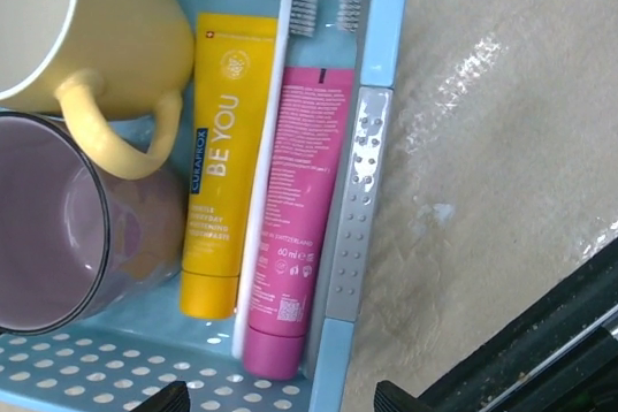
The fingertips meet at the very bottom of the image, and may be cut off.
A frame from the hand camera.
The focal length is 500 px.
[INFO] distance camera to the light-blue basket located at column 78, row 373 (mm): 237
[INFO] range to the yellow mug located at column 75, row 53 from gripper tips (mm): 131
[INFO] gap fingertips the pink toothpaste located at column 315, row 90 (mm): 152
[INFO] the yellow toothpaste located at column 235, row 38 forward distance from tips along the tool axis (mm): 168
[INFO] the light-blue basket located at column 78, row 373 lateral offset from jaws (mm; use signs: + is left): 97
